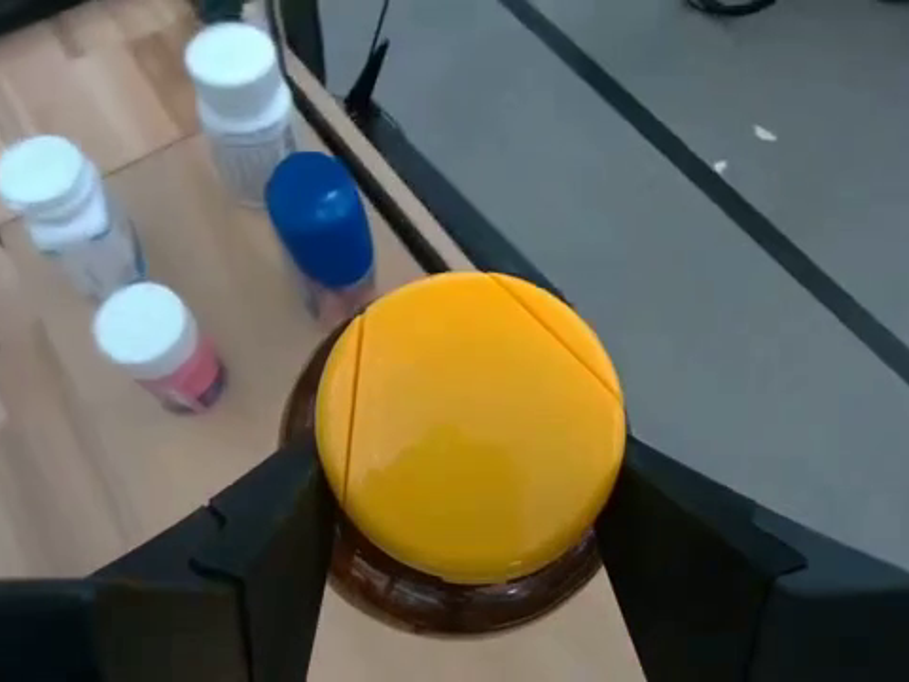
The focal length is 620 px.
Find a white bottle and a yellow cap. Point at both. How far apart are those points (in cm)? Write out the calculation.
White bottle: pixel (46, 180), depth ≈ 27.9 cm
Yellow cap: pixel (472, 410), depth ≈ 9.3 cm
Gap in the image plane ≈ 19.5 cm
Depth gap = 27.9 - 9.3 = 18.6 cm
Straight-line distance = sqrt(gap in the image plane^2 + depth gap^2) = sqrt(19.5^2 + 18.6^2) = 26.9 cm
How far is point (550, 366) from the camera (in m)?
0.095
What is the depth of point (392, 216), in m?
0.407
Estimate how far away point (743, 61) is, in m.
1.653
